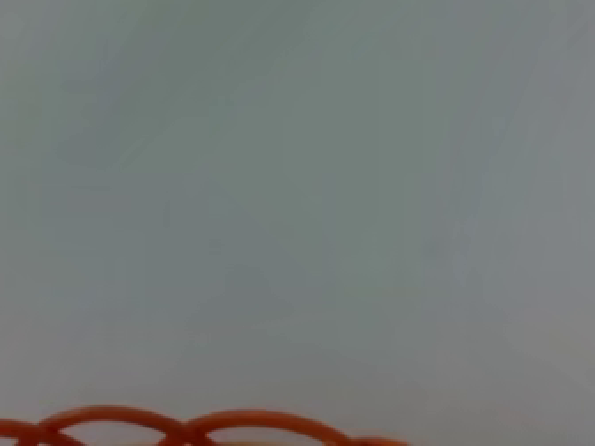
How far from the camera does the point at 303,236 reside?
28.0cm

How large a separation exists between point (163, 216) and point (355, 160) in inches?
2.11

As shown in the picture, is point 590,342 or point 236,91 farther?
point 236,91

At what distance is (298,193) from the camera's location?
0.935 feet

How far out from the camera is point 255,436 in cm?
25.7

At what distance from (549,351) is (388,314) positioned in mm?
38

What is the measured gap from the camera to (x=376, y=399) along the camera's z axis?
261 mm

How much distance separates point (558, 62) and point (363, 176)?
60 millimetres

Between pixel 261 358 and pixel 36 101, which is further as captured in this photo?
pixel 36 101

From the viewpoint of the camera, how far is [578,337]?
26.0 cm

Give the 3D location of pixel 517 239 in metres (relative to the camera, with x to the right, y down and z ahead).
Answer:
(0.054, 0.004, 0.272)

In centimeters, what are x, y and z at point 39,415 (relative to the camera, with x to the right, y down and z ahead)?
(-6.5, 4.8, 27.0)

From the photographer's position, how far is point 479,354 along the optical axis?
262mm

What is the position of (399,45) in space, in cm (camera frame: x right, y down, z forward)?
(2.8, -5.0, 30.0)

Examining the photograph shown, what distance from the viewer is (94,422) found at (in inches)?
10.33

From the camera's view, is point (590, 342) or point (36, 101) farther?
point (36, 101)

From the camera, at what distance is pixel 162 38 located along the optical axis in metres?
0.311

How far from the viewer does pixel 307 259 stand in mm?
277

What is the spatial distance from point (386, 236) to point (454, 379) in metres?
0.040

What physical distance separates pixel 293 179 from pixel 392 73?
42 millimetres

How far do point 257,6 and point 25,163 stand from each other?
82 millimetres
